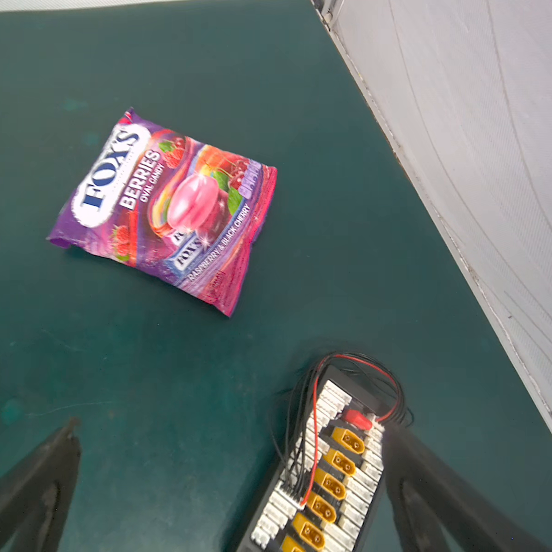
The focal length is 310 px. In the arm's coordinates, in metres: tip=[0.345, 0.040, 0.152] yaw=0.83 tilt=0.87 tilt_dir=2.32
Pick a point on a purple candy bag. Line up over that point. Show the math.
Purple candy bag: at (170, 210)
Going straight down, the gripper lands at: (207, 421)
Error right in the image ~ -0.033 m
Error up in the image ~ 0.139 m
Image right, in the arm's axes = (cos(yaw), sin(yaw)) = (cos(0.83), sin(0.83)) = (0.675, 0.738)
Image up, in the arm's axes = (-sin(yaw), cos(yaw)) = (-0.738, 0.675)
Move = error right * image right + error up * image up = -0.033 * (0.675, 0.738) + 0.139 * (-0.738, 0.675) = (-0.125, 0.069) m
Goal = tip + move = (0.345, 0.040) + (-0.125, 0.069) = (0.220, 0.109) m
Distance to move = sqrt((-0.125)**2 + 0.069**2) = 0.143 m
Lined up before moving (within 0.02 m)? 0.143 >= 0.02, so no
